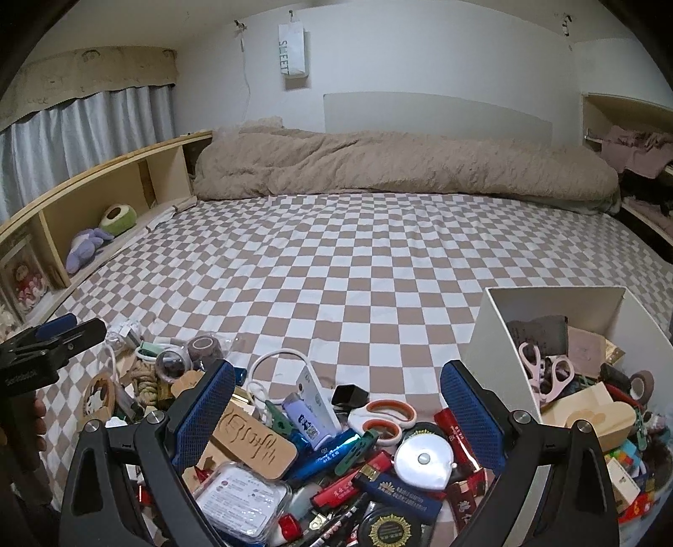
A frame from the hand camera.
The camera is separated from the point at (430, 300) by thirty-nine centimetres.
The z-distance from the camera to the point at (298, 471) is eighteen centimetres.
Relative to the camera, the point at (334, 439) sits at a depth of twenty-one centimetres.
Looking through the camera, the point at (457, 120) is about eighty-nine centimetres away.
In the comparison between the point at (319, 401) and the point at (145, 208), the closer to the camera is the point at (319, 401).
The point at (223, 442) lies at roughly nineteen centimetres from the camera.
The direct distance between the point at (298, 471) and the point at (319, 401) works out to seven centimetres.
